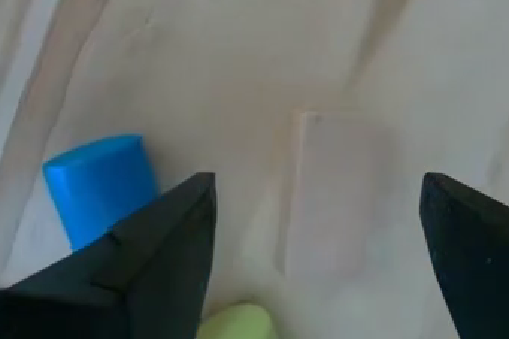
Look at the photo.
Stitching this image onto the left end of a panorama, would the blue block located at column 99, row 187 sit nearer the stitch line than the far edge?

no

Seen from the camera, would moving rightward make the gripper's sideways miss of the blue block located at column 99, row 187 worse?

yes

